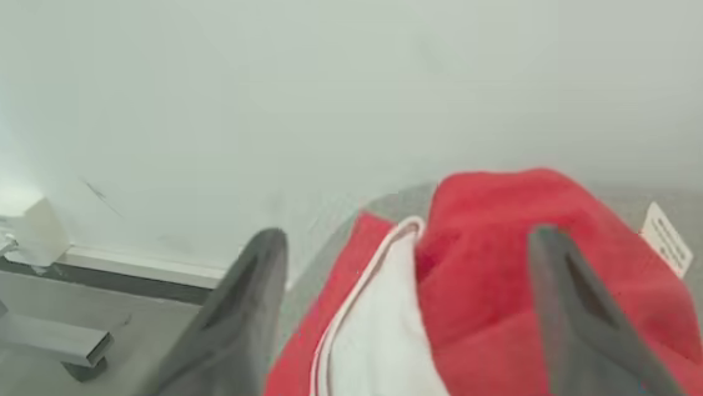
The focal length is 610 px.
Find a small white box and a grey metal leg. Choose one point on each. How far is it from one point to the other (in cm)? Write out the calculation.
Small white box: pixel (18, 214), depth ≈ 77.3 cm
Grey metal leg: pixel (51, 339), depth ≈ 72.3 cm
Difference in the image plane ≈ 16.9 cm
Depth difference = 77.3 − 72.3 = 5.0 cm
Total distance = √(difference in the image plane² + depth difference²) = √(16.9² + 5.0²) = 17.6 cm
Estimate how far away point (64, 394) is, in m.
0.749
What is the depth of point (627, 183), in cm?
49.3
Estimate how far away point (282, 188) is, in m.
0.624
